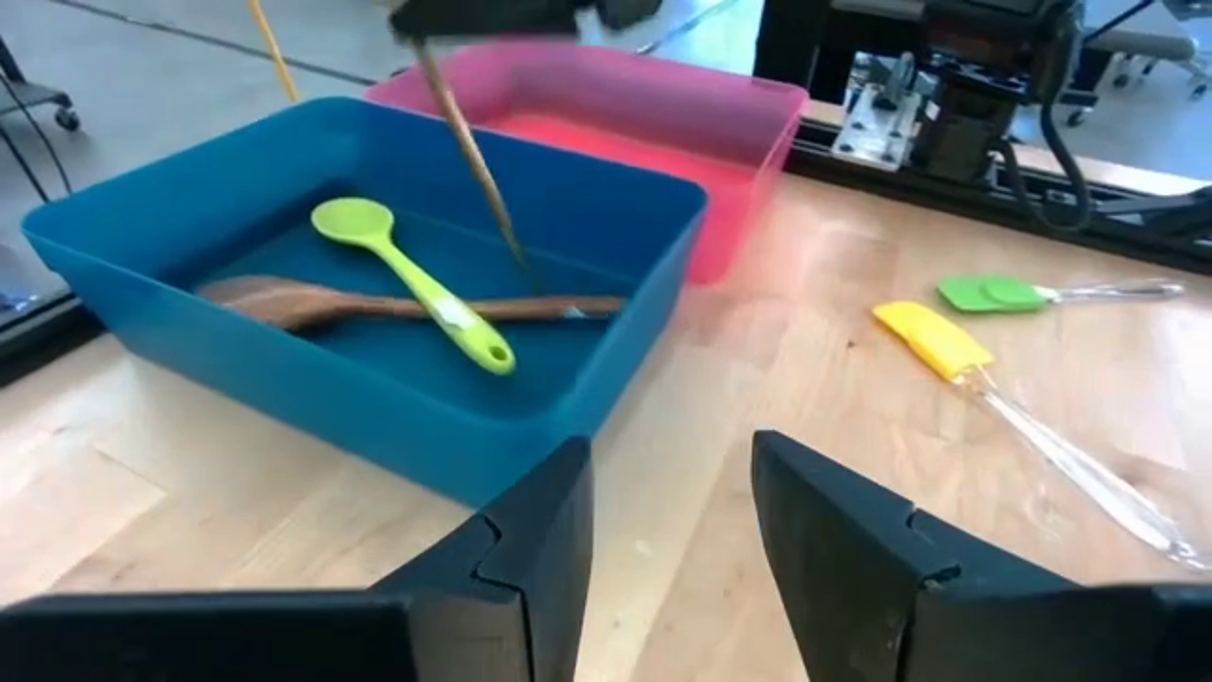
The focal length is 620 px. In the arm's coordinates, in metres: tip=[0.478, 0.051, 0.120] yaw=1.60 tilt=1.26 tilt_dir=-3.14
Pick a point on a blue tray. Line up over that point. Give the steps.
Blue tray: at (196, 220)
Spot straight below the gripper: below the image
Error right in the image ≈ -0.221 m
Error up in the image ≈ 0.216 m
Image right, in the arm's axes = (cos(yaw), sin(yaw)) = (cos(1.60), sin(1.60)) = (-0.029, 1.000)
Image up, in the arm's axes = (-sin(yaw), cos(yaw)) = (-1.000, -0.029)
Move = error right * image right + error up * image up = -0.221 * (-0.029, 1.000) + 0.216 * (-1.000, -0.029) = (-0.210, -0.227) m
New position = tip + move = (0.478, 0.051) + (-0.210, -0.227) = (0.268, -0.176) m
Length of the move = sqrt((-0.210)^2 + (-0.227)^2) = 0.309 m
Lined up to begin with (within 0.02 m)? 0.309 >= 0.02, so no
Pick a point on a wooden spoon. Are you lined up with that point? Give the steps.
Wooden spoon: at (292, 304)
Spot straight below the gripper: below the image
Error right in the image ≈ -0.156 m
Error up in the image ≈ 0.171 m
Image right, in the arm's axes = (cos(yaw), sin(yaw)) = (cos(1.60), sin(1.60)) = (-0.029, 1.000)
Image up, in the arm's axes = (-sin(yaw), cos(yaw)) = (-1.000, -0.029)
Move = error right * image right + error up * image up = -0.156 * (-0.029, 1.000) + 0.171 * (-1.000, -0.029) = (-0.166, -0.161) m
New position = tip + move = (0.478, 0.051) + (-0.166, -0.161) = (0.312, -0.110) m
Length of the move = sqrt((-0.166)^2 + (-0.161)^2) = 0.231 m
Lined up (within 0.02 m)? 0.231 >= 0.02, so no
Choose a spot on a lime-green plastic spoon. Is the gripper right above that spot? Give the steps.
Lime-green plastic spoon: at (351, 218)
Spot straight below the gripper: below the image
Error right in the image ≈ -0.158 m
Error up in the image ≈ 0.259 m
Image right, in the arm's axes = (cos(yaw), sin(yaw)) = (cos(1.60), sin(1.60)) = (-0.029, 1.000)
Image up, in the arm's axes = (-sin(yaw), cos(yaw)) = (-1.000, -0.029)
Move = error right * image right + error up * image up = -0.158 * (-0.029, 1.000) + 0.259 * (-1.000, -0.029) = (-0.254, -0.166) m
New position = tip + move = (0.478, 0.051) + (-0.254, -0.166) = (0.224, -0.115) m
Length of the move = sqrt((-0.254)^2 + (-0.166)^2) = 0.303 m
Lined up (within 0.02 m)? 0.303 >= 0.02, so no
